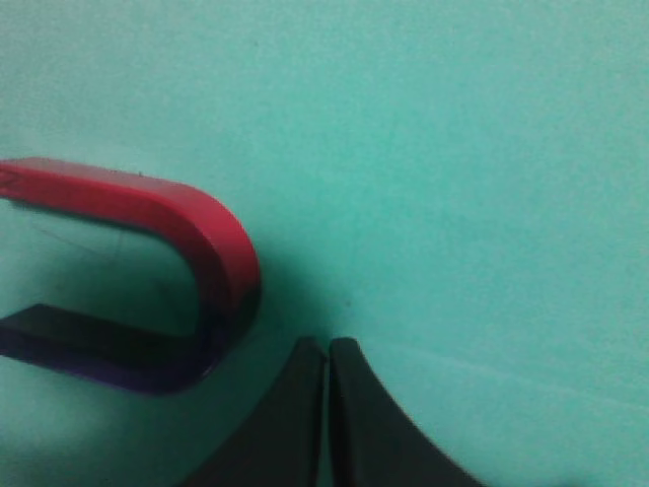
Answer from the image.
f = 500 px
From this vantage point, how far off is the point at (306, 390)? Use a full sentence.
The image puts the point at (306, 390) at a depth of 8.9 cm.
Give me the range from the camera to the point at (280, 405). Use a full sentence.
From the viewpoint of this photo, the point at (280, 405) is 8.3 cm away.
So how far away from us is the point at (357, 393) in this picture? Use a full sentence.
From where the picture was taken, the point at (357, 393) is about 8.8 cm away.
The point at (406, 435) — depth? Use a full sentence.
From where the picture was taken, the point at (406, 435) is about 7.6 cm away.
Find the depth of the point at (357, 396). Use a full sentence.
From the viewpoint of this photo, the point at (357, 396) is 8.7 cm away.
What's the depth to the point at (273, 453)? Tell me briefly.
The point at (273, 453) is at a depth of 7.0 cm.
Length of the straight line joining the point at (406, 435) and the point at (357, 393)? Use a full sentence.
The straight-line distance between the point at (406, 435) and the point at (357, 393) is 1.4 cm.
